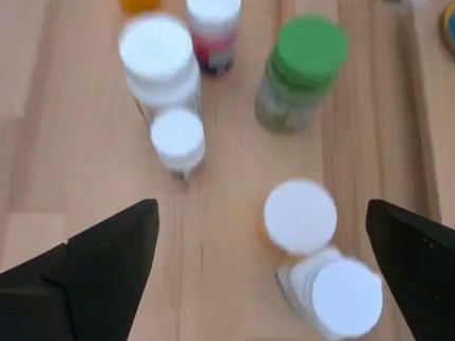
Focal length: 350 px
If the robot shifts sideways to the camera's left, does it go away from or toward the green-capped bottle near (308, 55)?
Away from.

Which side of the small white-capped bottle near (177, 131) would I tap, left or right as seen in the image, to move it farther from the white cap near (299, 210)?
Right.

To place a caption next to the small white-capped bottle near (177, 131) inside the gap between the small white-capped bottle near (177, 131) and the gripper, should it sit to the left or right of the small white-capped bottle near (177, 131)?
Right.

